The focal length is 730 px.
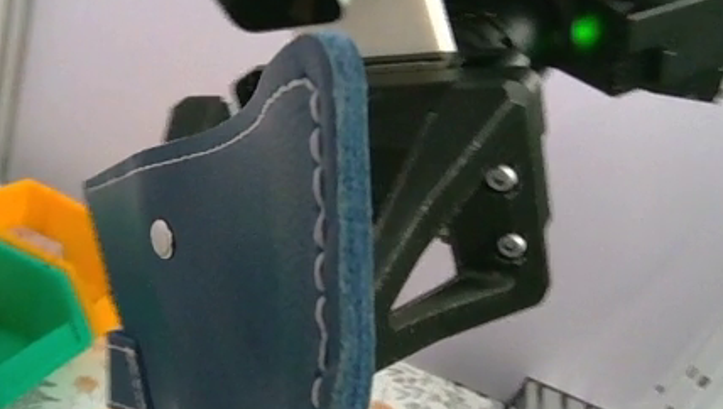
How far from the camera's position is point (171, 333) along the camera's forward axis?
0.406 ft

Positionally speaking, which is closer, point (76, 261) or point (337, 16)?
point (337, 16)

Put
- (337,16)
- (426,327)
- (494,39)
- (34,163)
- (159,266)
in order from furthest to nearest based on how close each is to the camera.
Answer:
(34,163)
(494,39)
(337,16)
(426,327)
(159,266)

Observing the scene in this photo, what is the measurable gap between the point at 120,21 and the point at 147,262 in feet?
2.59

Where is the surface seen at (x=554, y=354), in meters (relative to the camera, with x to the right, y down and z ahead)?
(0.222, 0.174, 0.855)

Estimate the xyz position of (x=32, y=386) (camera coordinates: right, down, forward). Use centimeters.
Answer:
(-25.4, 14.0, 53.7)

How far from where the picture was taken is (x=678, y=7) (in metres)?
0.28

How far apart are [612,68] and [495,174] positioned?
0.12 m

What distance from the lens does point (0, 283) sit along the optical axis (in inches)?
23.85

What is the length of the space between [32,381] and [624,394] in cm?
64.5

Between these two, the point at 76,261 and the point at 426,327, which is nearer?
the point at 426,327

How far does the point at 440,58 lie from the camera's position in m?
0.21

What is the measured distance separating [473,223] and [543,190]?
0.02 m

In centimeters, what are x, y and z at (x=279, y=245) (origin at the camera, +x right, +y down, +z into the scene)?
(-0.9, 0.5, 8.1)

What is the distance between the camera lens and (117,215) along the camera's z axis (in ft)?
0.46

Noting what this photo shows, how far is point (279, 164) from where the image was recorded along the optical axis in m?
0.08

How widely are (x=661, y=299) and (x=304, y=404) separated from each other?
0.81 metres

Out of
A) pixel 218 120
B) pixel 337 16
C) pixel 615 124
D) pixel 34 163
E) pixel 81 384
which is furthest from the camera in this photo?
pixel 34 163

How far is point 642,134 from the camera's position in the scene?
30.16 inches

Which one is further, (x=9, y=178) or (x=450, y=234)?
(x=9, y=178)

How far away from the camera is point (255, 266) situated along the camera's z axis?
89 millimetres

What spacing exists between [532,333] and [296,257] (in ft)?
2.68

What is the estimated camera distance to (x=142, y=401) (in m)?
0.14
